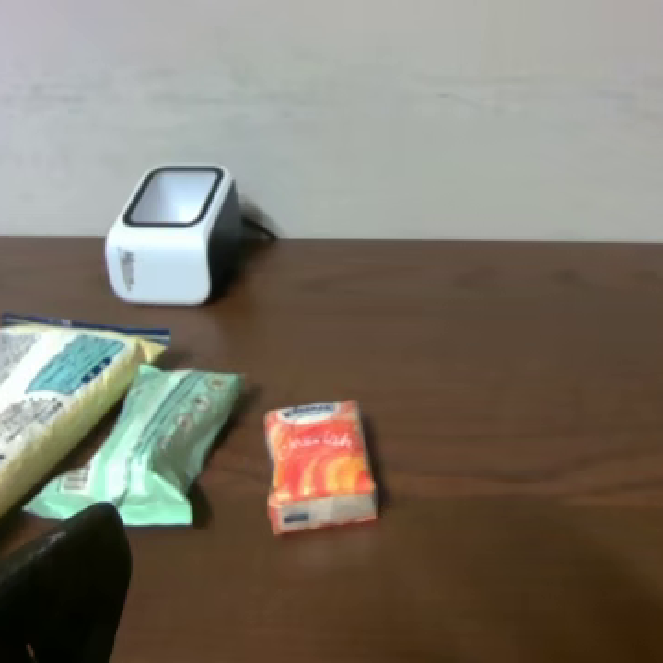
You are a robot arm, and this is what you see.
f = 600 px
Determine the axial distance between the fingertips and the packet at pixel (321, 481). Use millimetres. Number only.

161

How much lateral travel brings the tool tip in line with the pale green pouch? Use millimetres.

left: 133

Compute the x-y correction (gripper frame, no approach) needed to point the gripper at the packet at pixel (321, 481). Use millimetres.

left: 47, down: 117

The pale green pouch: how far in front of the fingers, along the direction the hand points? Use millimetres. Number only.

165

